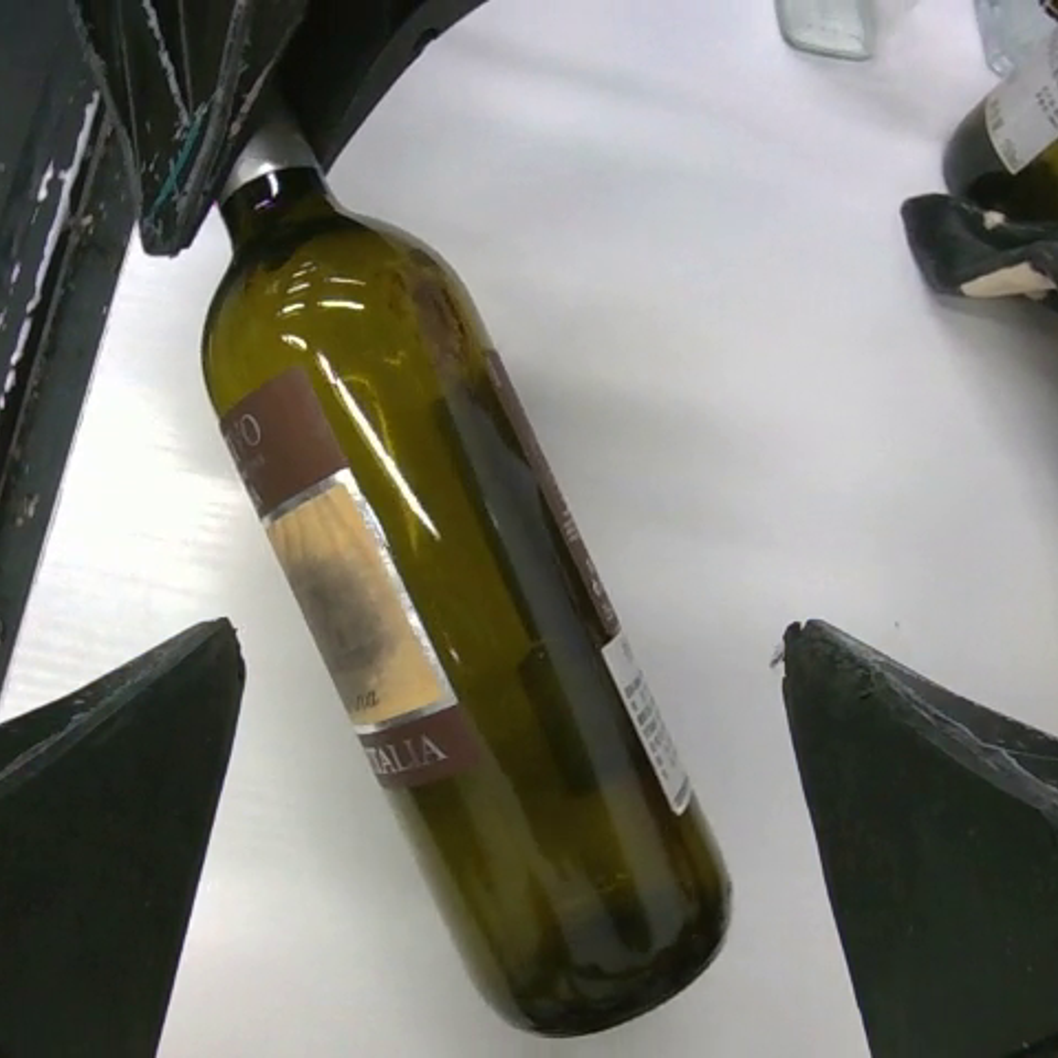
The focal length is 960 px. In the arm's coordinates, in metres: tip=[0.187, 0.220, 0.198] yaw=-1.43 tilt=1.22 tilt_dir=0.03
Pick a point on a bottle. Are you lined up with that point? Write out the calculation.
Bottle: at (450, 662)
Spot straight below the gripper: (427, 697)
Offset right in the image ≈ 0.004 m
Offset up in the image ≈ 0.007 m
Image right, in the arm's axes = (cos(yaw), sin(yaw)) = (cos(-1.43), sin(-1.43)) = (0.140, -0.990)
Image up, in the arm's axes = (-sin(yaw), cos(yaw)) = (0.990, 0.140)
Move = offset right × image right + offset up × image up = 0.004 × (0.140, -0.990) + 0.007 × (0.990, 0.140) = (0.007, -0.003) m
Goal = tip + move = (0.187, 0.220) + (0.007, -0.003) = (0.194, 0.217) m
Distance to move = √(0.007² + (-0.003)²) = 0.008 m
Lined up (within 0.02 m)? 0.008 < 0.02, so yes
